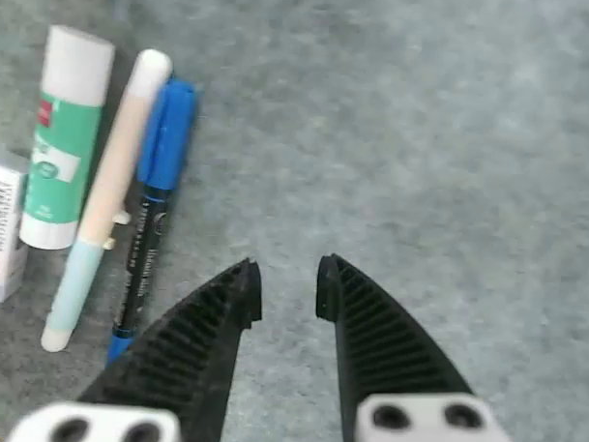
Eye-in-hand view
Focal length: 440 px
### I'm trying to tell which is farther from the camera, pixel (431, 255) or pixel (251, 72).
Pixel (431, 255).

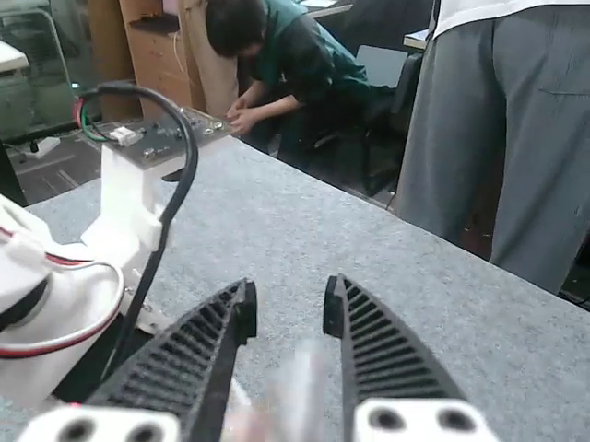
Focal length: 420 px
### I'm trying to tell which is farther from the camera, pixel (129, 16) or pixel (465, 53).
Pixel (129, 16).

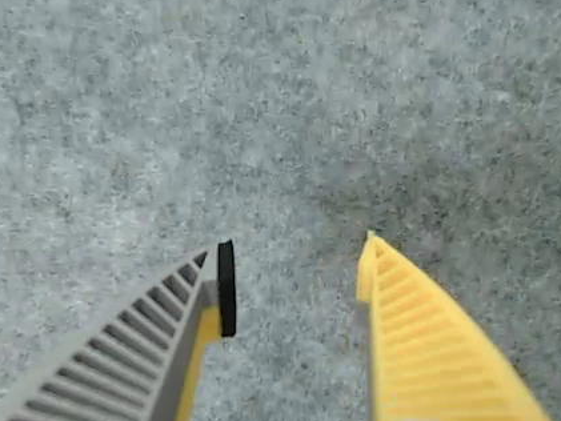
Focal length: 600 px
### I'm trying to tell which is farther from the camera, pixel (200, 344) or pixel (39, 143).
Pixel (39, 143).

